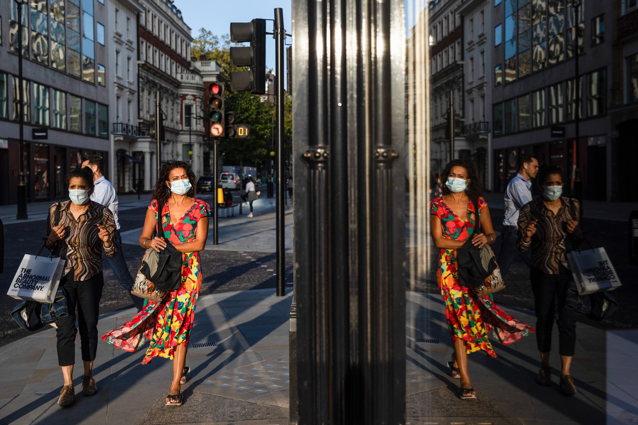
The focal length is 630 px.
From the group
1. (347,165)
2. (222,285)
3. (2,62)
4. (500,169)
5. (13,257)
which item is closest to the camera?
(347,165)

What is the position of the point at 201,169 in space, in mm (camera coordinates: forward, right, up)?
(62469, -11738, 4257)

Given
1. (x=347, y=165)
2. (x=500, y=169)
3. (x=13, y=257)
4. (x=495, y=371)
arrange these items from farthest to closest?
1. (x=13, y=257)
2. (x=495, y=371)
3. (x=500, y=169)
4. (x=347, y=165)

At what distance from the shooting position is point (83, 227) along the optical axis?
13.6 feet

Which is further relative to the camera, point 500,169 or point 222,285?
point 222,285

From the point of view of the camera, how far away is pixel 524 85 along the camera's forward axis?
3.04 m

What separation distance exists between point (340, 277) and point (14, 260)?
1029cm

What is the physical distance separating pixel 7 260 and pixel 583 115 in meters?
9.61

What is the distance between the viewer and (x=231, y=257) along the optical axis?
11812 mm

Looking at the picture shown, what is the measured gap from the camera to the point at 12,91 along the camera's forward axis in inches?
1104

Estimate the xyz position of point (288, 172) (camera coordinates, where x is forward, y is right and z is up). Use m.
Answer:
(59.50, -2.86, 3.78)

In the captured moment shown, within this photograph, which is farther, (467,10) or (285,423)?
(285,423)

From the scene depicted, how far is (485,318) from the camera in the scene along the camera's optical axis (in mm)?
3988

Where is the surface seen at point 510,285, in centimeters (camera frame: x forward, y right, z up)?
(837, 255, -97)

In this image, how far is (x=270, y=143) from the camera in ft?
140

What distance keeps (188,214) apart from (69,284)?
90 cm

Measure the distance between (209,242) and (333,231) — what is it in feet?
42.7

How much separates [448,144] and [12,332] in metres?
5.56

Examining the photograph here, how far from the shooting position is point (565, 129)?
130 inches

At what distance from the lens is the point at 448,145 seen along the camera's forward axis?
72.5 inches

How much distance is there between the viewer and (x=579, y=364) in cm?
438

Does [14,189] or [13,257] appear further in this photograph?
[14,189]

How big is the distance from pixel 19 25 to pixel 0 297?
15473 millimetres
